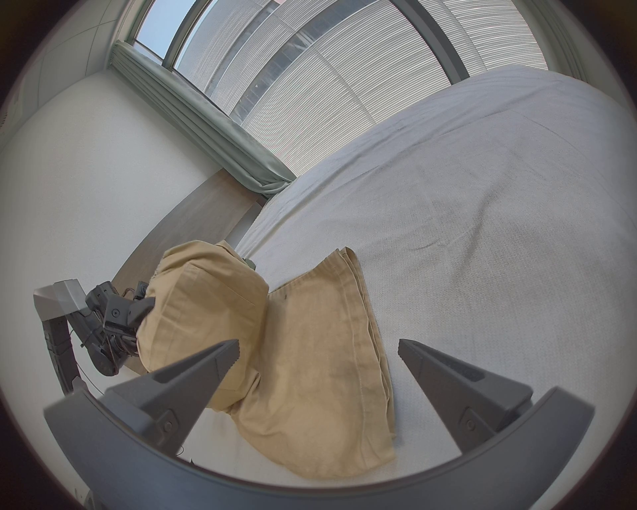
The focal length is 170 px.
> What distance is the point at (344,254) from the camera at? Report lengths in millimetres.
244 mm
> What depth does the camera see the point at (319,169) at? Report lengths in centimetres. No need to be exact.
87 cm
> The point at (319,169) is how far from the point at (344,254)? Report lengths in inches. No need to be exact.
31 in
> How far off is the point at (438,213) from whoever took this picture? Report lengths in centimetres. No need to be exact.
18 cm
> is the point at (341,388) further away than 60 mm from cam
Yes
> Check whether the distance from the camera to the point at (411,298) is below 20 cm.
Yes
